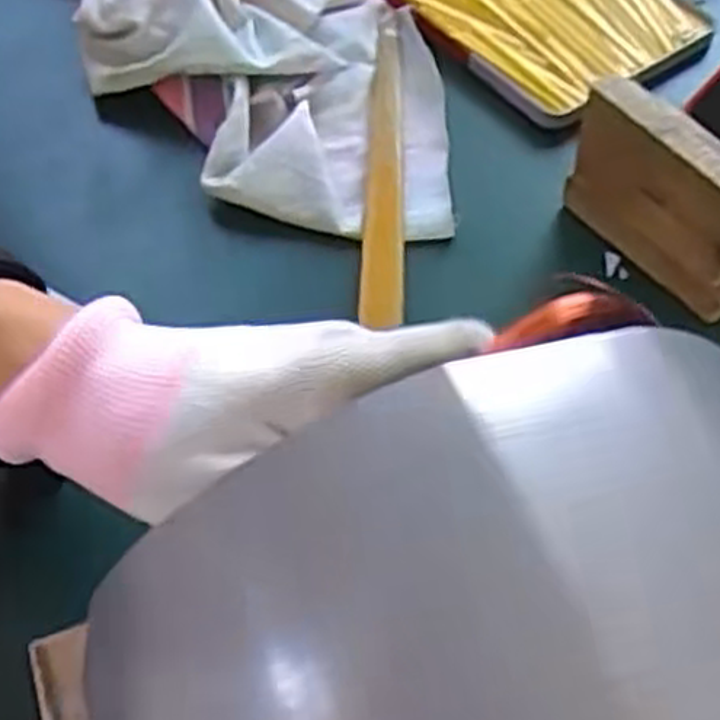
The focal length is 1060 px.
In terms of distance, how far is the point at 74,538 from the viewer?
1.151 ft

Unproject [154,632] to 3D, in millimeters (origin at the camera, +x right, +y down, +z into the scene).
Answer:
(-37, 48, 197)

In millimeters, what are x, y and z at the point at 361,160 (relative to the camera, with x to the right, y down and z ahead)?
(1, -88, 456)

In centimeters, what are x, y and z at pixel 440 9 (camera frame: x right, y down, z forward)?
(3.9, -16.9, 49.4)

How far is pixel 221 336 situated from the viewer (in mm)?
296

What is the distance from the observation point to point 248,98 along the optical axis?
452mm

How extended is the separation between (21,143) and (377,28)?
0.174 meters

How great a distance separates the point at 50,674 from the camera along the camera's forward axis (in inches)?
12.29

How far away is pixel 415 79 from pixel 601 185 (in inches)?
4.48

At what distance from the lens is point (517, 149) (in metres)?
0.486

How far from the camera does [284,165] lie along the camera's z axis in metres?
0.433

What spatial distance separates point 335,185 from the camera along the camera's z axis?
1.442ft

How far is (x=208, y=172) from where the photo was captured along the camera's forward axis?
0.437m

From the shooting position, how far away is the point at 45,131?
0.464m

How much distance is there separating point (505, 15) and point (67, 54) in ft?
0.682
